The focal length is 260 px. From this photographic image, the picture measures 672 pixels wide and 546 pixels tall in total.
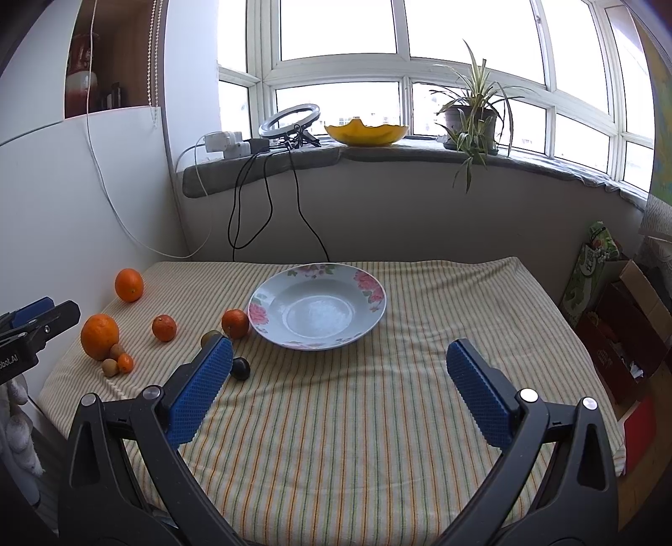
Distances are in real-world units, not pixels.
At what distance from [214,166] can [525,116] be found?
1.54 meters

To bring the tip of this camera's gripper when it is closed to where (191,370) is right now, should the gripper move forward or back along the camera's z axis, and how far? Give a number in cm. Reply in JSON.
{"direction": "back", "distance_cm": 5.5}

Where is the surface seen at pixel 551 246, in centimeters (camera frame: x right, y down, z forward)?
(59.9, -5.2, 54.1)

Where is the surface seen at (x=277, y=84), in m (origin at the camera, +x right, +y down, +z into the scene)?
(-0.307, -0.923, 1.055)

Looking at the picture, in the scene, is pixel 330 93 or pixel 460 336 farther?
pixel 330 93

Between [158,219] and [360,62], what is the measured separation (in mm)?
1123

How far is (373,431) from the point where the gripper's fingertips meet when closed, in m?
0.13

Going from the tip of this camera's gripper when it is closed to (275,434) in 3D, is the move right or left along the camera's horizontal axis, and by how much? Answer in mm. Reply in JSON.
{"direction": "left", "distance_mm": 58}

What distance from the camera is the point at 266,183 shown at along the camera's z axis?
522 millimetres

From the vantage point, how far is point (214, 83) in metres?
0.66

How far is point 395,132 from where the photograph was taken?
50.9cm

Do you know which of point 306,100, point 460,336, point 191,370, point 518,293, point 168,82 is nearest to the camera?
point 191,370

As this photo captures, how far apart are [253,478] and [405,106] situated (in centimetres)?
140.2

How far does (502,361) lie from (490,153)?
44.8 cm

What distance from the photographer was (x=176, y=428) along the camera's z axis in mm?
55

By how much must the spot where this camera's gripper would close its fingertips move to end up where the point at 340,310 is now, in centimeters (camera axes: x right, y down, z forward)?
(0.3, 2.5, 21.8)

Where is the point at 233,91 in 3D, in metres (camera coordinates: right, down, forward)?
(-0.475, -0.790, 0.910)

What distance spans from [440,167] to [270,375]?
1.654 feet

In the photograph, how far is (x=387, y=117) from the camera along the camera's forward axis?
1137mm

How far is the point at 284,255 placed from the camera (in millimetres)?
634

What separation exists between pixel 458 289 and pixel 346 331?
0.20 meters

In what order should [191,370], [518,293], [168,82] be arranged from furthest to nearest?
[168,82]
[518,293]
[191,370]

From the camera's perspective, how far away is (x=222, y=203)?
0.58 metres

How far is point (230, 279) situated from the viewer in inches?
17.15

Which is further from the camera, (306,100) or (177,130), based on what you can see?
(306,100)

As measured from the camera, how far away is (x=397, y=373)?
25.0 centimetres

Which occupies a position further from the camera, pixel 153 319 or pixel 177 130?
pixel 177 130
